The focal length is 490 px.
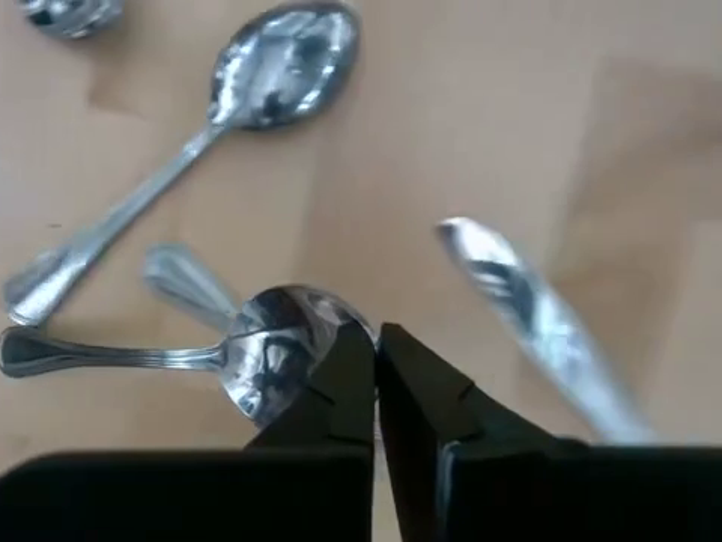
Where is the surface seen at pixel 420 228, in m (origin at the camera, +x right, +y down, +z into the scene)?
(0.022, -0.016, 0.185)

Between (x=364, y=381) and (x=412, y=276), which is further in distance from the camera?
(x=412, y=276)

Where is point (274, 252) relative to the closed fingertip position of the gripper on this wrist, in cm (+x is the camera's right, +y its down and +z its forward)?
(-3.6, -2.6, 7.7)

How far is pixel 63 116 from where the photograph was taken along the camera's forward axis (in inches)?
7.18

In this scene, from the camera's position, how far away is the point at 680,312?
0.615ft

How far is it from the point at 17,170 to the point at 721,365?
0.920ft

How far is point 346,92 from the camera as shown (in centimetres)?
18.1

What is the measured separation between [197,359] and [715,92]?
0.702ft

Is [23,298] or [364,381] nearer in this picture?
[364,381]

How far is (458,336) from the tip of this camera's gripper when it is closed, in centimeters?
8.6

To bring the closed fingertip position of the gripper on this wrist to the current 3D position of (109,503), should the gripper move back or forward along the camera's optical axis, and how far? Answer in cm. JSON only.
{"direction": "back", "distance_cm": 7.7}

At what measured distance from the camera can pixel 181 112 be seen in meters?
0.182

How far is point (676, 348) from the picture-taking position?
189mm

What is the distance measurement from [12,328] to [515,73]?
0.221 m

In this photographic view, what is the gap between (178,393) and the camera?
0.629ft

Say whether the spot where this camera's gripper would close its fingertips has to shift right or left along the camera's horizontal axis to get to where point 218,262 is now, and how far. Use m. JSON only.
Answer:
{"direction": "left", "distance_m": 0.058}

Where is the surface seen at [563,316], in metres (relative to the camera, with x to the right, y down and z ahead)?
(0.075, 0.017, 0.187)

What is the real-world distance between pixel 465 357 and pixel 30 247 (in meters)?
0.178

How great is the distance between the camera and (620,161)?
0.183m

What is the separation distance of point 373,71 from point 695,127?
4.59 inches

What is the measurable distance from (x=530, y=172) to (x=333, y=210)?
0.242ft

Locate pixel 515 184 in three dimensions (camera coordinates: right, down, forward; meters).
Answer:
(0.056, -0.032, 0.184)

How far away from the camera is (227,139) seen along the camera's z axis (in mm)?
183

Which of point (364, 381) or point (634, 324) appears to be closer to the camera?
point (364, 381)

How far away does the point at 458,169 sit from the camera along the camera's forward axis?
183 millimetres
